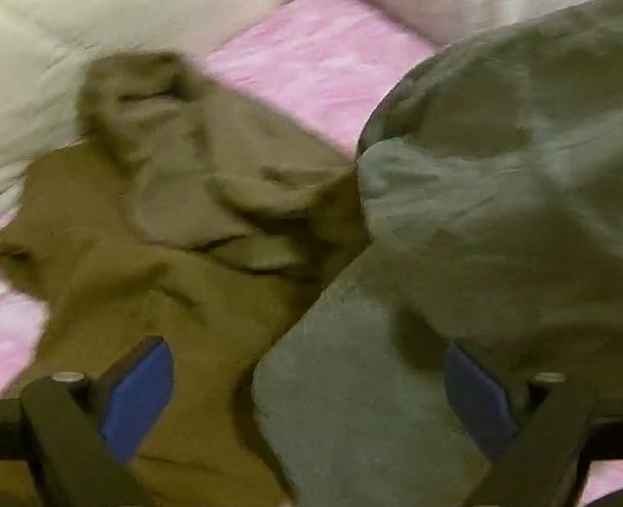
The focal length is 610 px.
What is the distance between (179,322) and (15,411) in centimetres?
31.9

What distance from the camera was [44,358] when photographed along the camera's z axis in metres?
0.43

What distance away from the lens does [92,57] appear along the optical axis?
545 mm

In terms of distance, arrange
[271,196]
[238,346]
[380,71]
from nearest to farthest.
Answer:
[238,346] < [271,196] < [380,71]

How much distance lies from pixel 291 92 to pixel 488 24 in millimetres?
252

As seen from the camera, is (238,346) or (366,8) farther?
(366,8)

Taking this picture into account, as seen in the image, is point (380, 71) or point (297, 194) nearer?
point (297, 194)

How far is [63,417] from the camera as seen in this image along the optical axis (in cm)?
8.7

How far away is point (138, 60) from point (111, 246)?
0.22 meters

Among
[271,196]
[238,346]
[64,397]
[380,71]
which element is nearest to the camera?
[64,397]

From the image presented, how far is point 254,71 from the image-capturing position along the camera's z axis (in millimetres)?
670

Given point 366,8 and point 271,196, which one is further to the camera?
point 366,8

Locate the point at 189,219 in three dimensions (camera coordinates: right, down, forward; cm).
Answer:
(-9.2, -2.5, 45.1)

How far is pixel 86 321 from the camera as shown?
43.2cm

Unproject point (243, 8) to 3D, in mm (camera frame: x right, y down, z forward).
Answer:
(-82, -292, 684)

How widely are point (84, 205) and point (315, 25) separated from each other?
15.45 inches

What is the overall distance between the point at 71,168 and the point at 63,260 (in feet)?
0.36

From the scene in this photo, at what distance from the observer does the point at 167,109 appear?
1.807 feet

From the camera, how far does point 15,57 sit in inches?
18.93

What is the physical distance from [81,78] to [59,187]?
11.3cm

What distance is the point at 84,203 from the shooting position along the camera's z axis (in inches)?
19.91

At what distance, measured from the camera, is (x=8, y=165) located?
1.704ft

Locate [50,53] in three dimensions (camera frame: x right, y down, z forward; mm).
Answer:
(-245, -183, 509)
